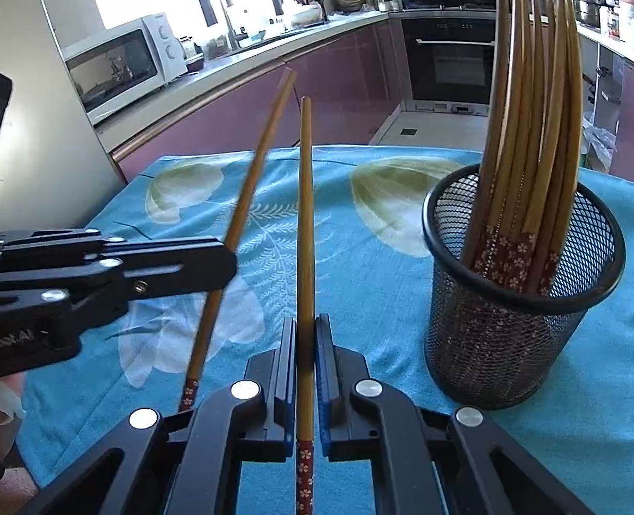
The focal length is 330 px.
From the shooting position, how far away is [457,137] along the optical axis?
5.873 ft

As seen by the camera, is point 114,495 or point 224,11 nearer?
point 114,495

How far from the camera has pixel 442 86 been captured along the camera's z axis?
195.0 cm

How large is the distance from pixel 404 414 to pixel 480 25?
231.8cm

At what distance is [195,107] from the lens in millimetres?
715

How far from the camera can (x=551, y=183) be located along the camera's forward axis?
0.115 metres

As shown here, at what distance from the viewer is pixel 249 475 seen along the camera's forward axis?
14.3 cm

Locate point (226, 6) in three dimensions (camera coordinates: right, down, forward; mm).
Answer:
(-381, -1088, 1061)

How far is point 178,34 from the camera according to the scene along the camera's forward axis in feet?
4.005

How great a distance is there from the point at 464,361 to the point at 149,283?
0.136 meters

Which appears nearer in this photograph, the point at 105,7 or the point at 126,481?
the point at 126,481

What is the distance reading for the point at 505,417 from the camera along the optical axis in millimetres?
136

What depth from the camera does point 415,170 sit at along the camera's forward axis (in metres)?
0.290

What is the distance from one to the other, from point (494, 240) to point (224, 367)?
0.176 metres

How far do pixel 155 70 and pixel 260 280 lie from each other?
2.841 ft

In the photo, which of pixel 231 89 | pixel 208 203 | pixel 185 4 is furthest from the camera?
pixel 185 4

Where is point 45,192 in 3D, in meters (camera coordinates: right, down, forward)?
(-0.426, -0.099, 0.374)

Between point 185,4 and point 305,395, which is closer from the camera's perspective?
point 305,395

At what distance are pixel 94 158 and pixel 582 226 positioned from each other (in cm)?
62.3

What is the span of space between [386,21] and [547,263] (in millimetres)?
2312

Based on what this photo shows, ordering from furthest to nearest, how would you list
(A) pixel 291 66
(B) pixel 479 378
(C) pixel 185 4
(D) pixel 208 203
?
(C) pixel 185 4, (A) pixel 291 66, (D) pixel 208 203, (B) pixel 479 378

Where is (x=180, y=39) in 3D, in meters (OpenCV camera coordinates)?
(-0.618, -1.004, 1.155)

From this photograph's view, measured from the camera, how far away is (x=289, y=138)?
1.088 m
